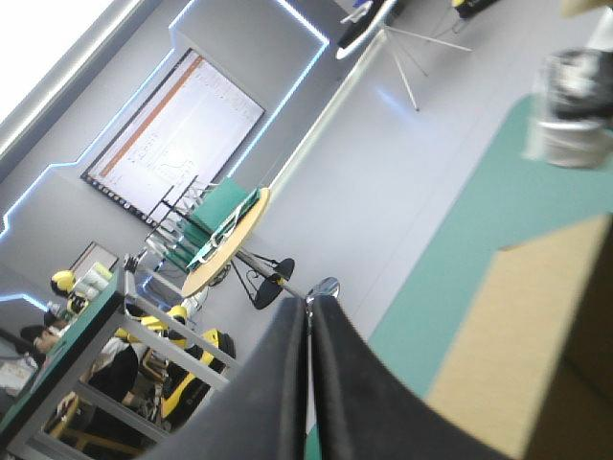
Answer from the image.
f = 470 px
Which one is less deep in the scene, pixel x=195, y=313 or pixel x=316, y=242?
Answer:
It's pixel x=316, y=242.
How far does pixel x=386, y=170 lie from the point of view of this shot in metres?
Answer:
Close to 2.95 metres.
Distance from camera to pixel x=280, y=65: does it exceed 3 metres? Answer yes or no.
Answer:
yes
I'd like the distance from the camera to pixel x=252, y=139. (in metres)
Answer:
Depth: 4.05 metres.
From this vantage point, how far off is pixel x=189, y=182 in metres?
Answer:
Around 3.95 metres.
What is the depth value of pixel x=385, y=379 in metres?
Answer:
Maybe 0.08 metres.
